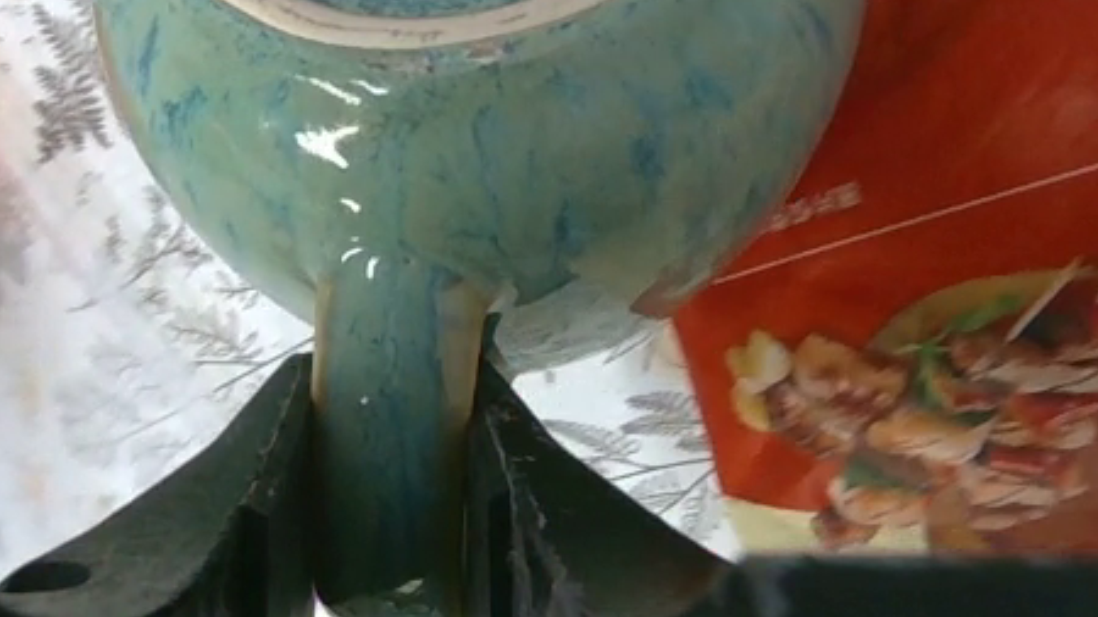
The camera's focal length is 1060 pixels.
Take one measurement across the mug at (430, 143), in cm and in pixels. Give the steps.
Actual size ≈ 8.5 cm
Edges: (135, 143), (813, 143)
Apparent size = 813 - 135 = 678 px
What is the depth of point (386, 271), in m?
0.12
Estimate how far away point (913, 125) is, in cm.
16.7
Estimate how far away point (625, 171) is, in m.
0.12
